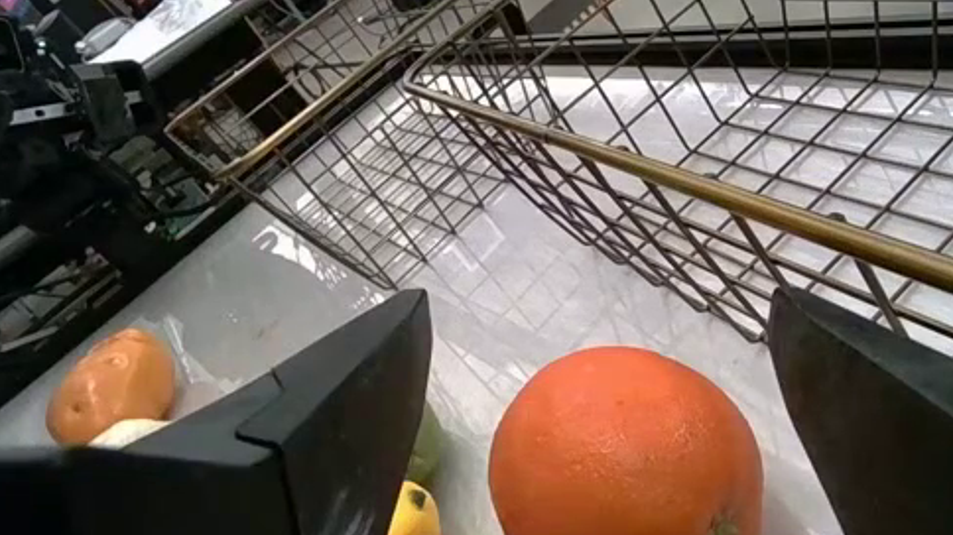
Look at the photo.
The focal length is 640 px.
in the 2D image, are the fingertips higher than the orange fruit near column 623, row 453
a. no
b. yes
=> b
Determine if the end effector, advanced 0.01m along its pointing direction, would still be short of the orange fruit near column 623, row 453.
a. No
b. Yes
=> b
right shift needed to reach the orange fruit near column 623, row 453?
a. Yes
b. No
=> a
